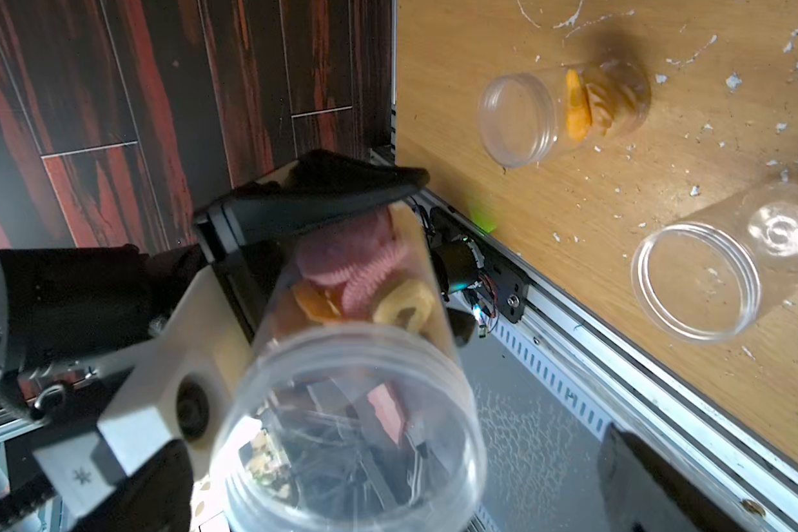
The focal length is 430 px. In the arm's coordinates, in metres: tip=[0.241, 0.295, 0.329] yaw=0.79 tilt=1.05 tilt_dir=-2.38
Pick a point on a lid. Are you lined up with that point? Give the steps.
Lid: pixel (352, 456)
Going straight down, the gripper lands at: (429, 441)
Gap right in the picture ~ -0.010 m
Gap up in the picture ~ -0.006 m
Picture right, in the arm's axes = (cos(yaw), sin(yaw)) = (cos(0.79), sin(0.79)) = (0.704, 0.710)
Picture up, in the arm's axes = (-sin(yaw), cos(yaw)) = (-0.710, 0.704)
Move = gap right * picture right + gap up * picture up = -0.010 * (0.704, 0.710) + (-0.006) * (-0.710, 0.704) = (-0.003, -0.011) m
New position = tip + move = (0.241, 0.295) + (-0.003, -0.011) = (0.238, 0.284) m
Distance to move = sqrt((-0.003)**2 + (-0.011)**2) = 0.011 m
Lined up (within 0.02 m)? 0.011 < 0.02, so yes
